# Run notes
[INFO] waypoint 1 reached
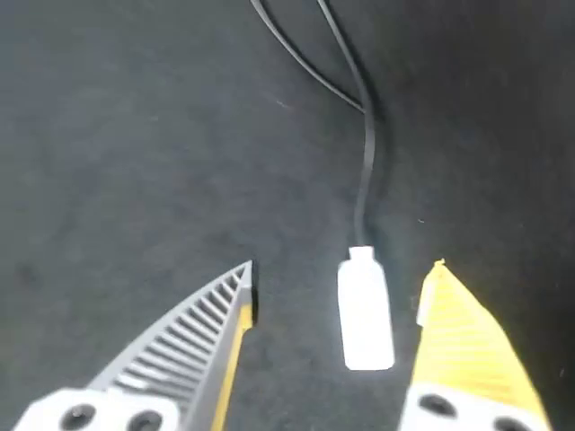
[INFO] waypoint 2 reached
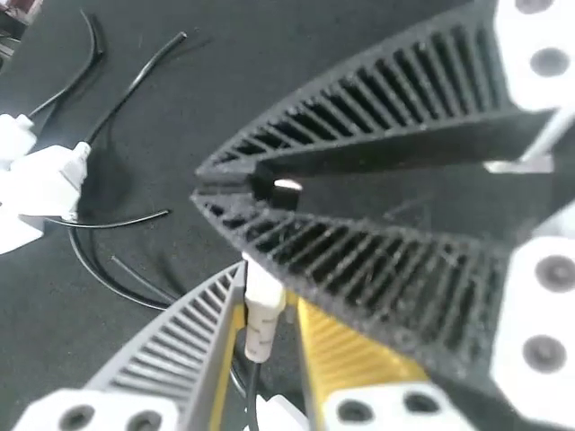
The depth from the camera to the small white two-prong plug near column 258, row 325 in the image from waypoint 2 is 12.5cm.
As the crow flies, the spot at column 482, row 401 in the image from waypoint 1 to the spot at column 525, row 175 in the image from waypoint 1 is 16.5cm.
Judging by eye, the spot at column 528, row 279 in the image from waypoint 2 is 6.4cm from the camera.
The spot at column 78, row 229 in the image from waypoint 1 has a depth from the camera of 23.9cm.
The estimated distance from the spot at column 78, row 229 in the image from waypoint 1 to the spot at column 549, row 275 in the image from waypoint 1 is 25.5cm.
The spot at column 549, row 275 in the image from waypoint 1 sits 20.5cm from the camera.
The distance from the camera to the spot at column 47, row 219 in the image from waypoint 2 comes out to 34.0cm.
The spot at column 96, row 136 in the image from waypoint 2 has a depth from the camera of 35.7cm.
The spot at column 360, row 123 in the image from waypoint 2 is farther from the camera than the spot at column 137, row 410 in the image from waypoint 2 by 2.4cm.
